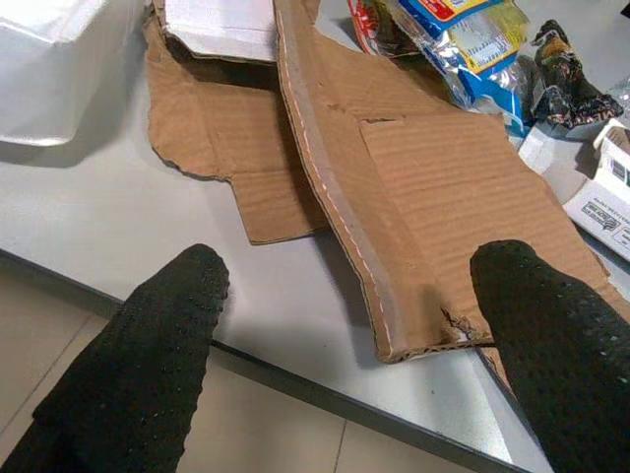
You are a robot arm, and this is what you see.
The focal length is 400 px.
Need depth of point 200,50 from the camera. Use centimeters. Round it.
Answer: 16cm
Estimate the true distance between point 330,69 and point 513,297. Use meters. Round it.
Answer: 0.15m
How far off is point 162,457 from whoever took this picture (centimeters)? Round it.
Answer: 7cm
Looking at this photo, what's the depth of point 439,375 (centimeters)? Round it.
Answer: 14cm
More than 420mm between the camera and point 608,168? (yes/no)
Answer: No
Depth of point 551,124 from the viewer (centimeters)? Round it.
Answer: 25cm
